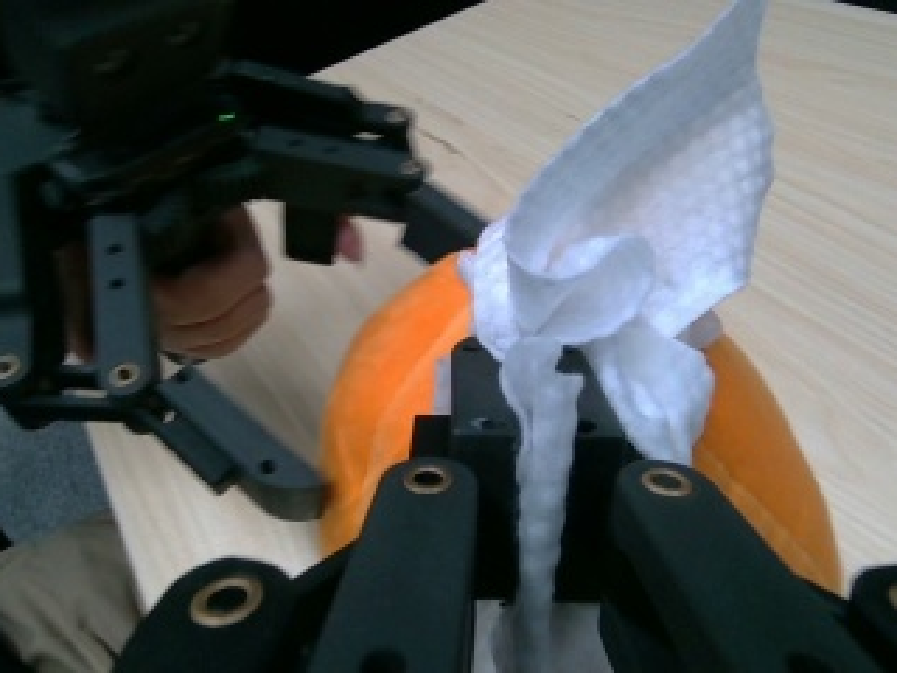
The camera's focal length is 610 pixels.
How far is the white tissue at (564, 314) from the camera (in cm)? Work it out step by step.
Real span ≈ 4.0 cm
Opposite edges: (471, 286), (702, 356)
Span in pixels = √((702 − 471)² + (356 − 286)²) = 241 px
Distance = focal length × real span / span in pixels = 610 × 4.0 / 241 = 10.1 cm
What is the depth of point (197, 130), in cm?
15.3
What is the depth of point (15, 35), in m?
0.120
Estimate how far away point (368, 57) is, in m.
0.525
